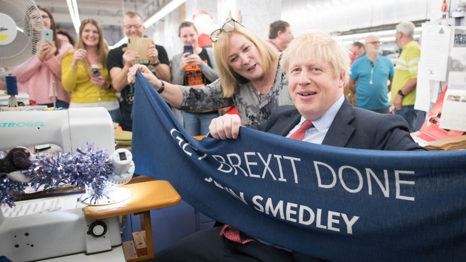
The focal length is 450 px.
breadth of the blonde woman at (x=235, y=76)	0.41 metres
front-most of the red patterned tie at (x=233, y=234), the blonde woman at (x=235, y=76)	The red patterned tie
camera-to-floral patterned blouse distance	1.84 metres
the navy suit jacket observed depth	1.28 metres
